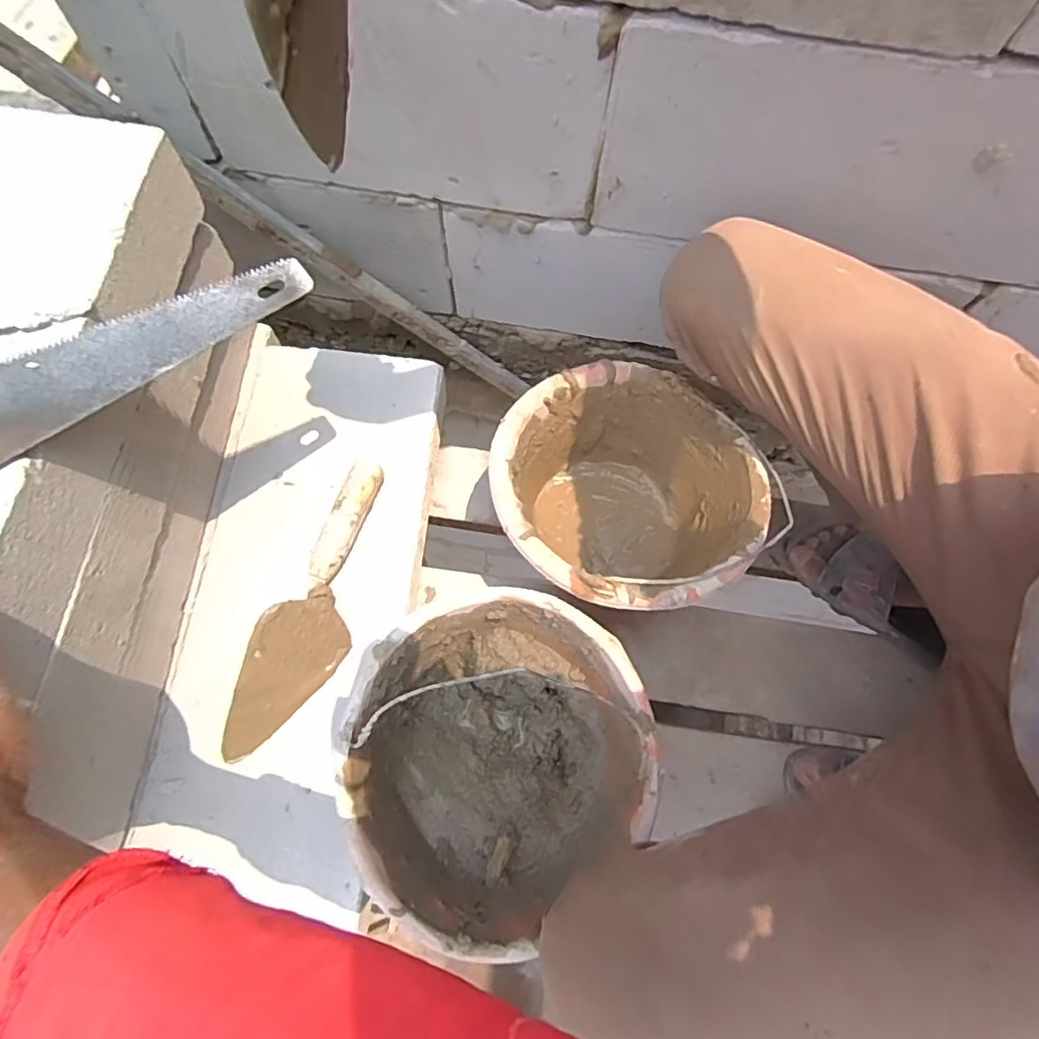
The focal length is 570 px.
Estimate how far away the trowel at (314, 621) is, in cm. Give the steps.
Endpoints: (383, 480), (221, 744)
Actual span ≈ 28.5 cm
Span in the image = √((383 - 221)² + (744 - 480)²) = 310 px
Depth = focal length × actual span / span in the image = 570 × 28.5 / 310 = 52.4 cm
